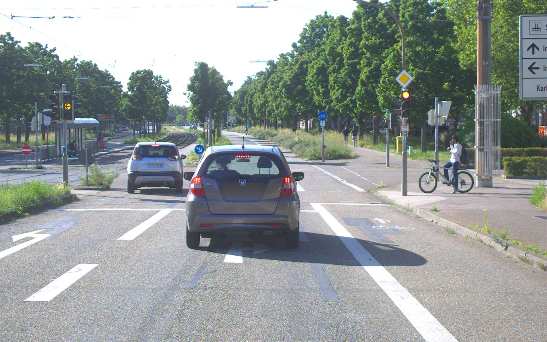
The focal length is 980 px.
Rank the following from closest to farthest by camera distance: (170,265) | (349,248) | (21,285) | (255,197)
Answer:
1. (21,285)
2. (170,265)
3. (255,197)
4. (349,248)

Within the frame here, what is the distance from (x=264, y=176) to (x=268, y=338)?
753cm

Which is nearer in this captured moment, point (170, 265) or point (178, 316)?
point (178, 316)

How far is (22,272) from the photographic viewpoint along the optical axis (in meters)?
11.6

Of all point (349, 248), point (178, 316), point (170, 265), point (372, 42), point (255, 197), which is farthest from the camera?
point (372, 42)

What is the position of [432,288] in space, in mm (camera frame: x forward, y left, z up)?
(10543, -1741, -1298)

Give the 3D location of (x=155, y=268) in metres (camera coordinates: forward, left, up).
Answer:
(11.97, 1.42, -1.23)

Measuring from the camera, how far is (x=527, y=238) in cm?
1541

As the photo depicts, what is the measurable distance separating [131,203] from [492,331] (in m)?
17.7

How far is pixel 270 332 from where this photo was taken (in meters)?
7.93

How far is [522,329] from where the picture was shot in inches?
325

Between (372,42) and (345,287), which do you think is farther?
(372,42)

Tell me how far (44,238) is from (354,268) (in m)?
5.74

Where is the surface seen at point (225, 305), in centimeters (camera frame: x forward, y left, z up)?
(929, 44, -130)

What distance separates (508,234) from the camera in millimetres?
15124

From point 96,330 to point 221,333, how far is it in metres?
1.06

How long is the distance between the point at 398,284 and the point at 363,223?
832 cm

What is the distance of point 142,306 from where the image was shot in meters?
9.34

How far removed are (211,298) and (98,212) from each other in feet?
40.4

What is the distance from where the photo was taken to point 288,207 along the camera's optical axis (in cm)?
1374

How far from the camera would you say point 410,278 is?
447 inches

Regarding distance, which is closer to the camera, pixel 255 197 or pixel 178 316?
pixel 178 316

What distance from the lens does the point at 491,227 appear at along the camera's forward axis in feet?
55.7
